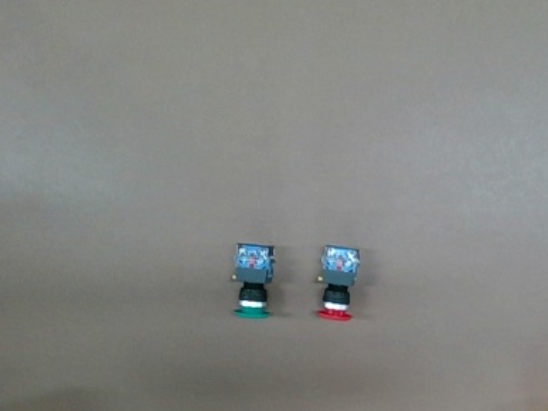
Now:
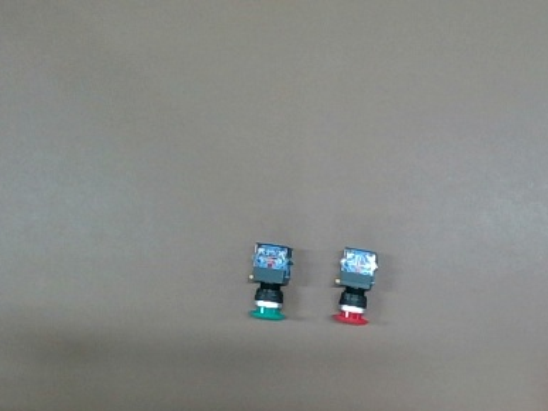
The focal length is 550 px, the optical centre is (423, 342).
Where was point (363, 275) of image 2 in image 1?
[345, 272]
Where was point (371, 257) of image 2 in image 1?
[352, 254]
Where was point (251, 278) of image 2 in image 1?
[234, 278]
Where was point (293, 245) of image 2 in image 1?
[275, 243]
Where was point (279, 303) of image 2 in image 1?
[263, 302]
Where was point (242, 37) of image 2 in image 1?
[211, 29]
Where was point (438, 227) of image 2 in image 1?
[418, 220]
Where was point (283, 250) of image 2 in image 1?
[265, 249]
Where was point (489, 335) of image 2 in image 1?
[472, 326]
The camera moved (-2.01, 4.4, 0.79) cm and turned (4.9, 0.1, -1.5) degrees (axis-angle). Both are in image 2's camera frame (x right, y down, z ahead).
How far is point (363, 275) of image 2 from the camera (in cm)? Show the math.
Match in image 1: (345, 272)
Lens distortion: small
Without the rotation = (345, 272) rotated by (-4.9, -0.1, 1.5) degrees = (346, 317)
Shift in y = 317 − 275 = 42 px
Pixels from centre = 317 − 342 = -25 px
Depth = (focal length × move down − pixels from centre × move ahead) ÷ shift = (550 × 4.4 − (-25) × 0.79) ÷ 42 = (2420 − (-19.75)) ÷ 42 = 2439.75 ÷ 42 = 58.1 cm
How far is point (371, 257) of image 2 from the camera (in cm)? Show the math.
Match in image 1: (352, 254)
Lens distortion: small
Without the rotation = (352, 254) rotated by (-4.9, -0.1, 1.5) degrees = (353, 300)
Shift in y = 300 − 257 = 43 px
Pixels from centre = 300 − 342 = -42 px
Depth = (focal length × move down − pixels from centre × move ahead) ÷ shift = (550 × 4.4 − (-42) × 0.79) ÷ 43 = (2420 − (-33.18)) ÷ 43 = 2453.18 ÷ 43 = 57.1 cm
